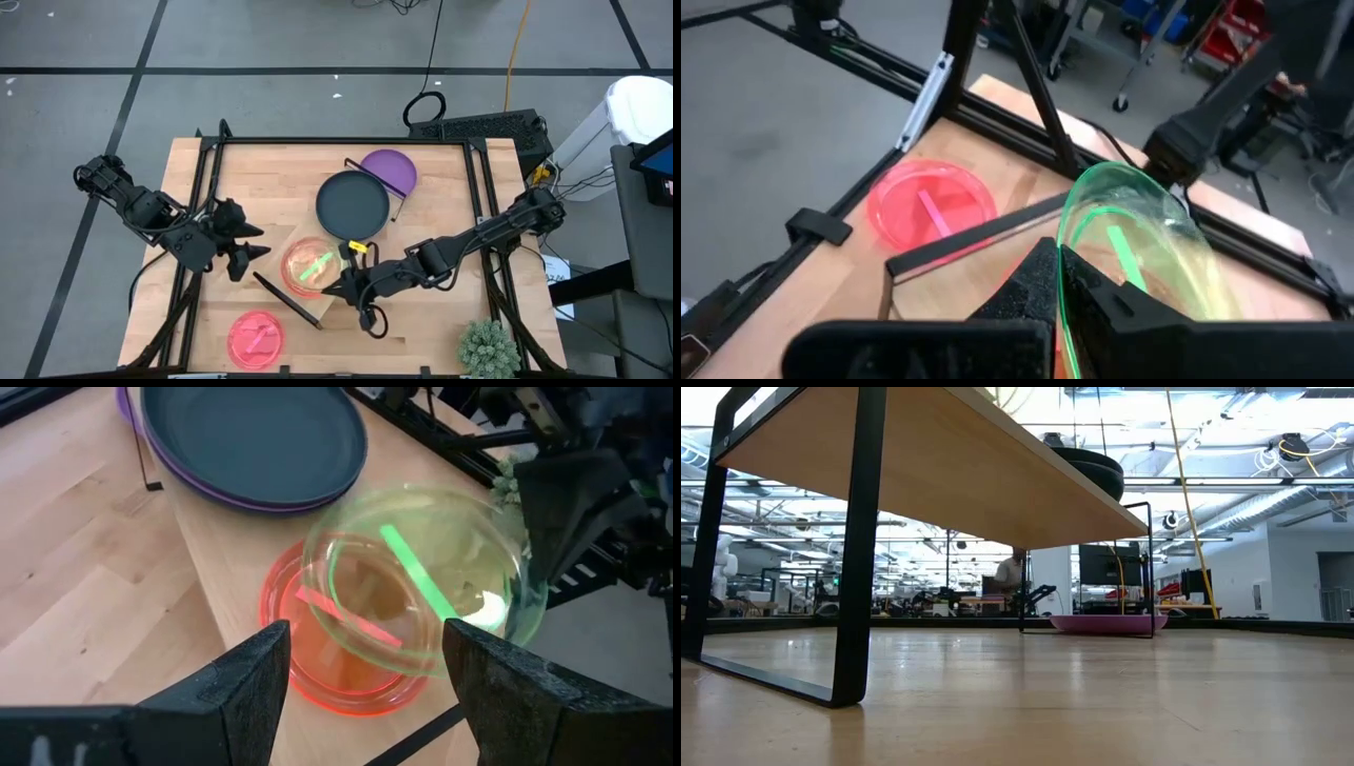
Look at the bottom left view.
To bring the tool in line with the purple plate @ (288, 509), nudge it left.
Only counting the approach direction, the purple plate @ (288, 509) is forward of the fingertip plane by 19.3 cm.
